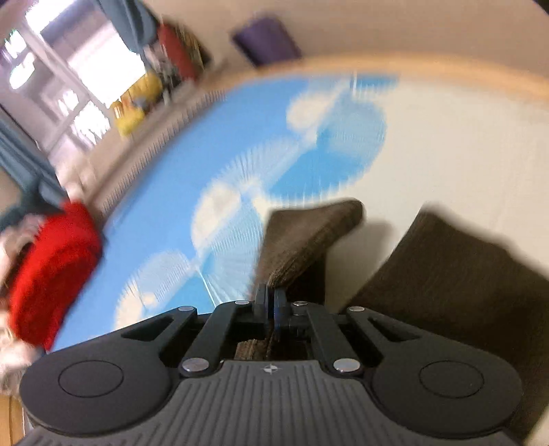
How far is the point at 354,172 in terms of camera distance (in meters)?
0.347

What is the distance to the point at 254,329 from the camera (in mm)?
90

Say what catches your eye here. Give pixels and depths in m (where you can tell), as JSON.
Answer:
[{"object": "pants", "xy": [446, 281], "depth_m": 0.190}, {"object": "pant leg", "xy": [305, 237]}, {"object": "window", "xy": [69, 75]}]

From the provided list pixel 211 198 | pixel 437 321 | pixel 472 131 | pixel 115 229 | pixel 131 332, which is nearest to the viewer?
pixel 131 332

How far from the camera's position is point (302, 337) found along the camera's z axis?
0.089 metres

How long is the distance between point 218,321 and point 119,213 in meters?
1.063

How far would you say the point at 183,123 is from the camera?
117.3cm

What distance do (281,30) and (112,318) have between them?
1.251 meters

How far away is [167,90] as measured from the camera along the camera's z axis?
1.143 meters

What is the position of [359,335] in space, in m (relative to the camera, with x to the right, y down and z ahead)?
(0.029, 0.034, 0.077)

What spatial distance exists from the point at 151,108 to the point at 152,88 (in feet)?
0.352

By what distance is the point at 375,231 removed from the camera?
0.913ft

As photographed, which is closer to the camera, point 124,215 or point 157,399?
point 157,399

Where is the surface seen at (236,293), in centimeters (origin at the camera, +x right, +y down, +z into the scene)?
(-4.9, 8.6, 34.6)

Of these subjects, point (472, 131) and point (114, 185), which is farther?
point (114, 185)

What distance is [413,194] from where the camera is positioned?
0.891 feet

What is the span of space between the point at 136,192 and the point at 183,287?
0.705 m

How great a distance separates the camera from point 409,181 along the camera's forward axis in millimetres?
284
